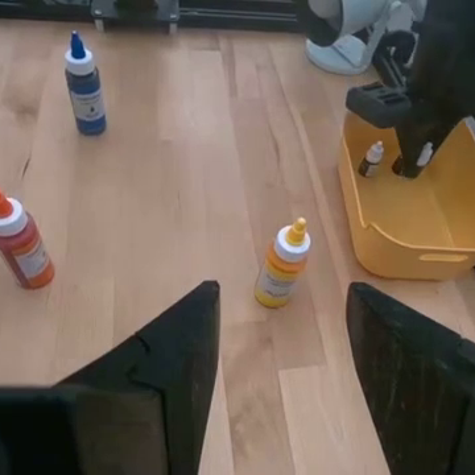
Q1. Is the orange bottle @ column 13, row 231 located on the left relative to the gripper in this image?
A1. Yes.

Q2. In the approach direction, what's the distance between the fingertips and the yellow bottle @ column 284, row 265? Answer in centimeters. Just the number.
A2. 22.1

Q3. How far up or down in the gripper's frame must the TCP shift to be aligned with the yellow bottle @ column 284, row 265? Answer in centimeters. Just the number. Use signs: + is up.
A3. -9.1

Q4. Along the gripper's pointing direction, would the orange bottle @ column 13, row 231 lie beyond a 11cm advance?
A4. Yes.

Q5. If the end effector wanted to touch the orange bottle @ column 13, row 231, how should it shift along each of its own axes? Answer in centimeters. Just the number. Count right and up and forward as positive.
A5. [-18.5, -5.6, 20.6]

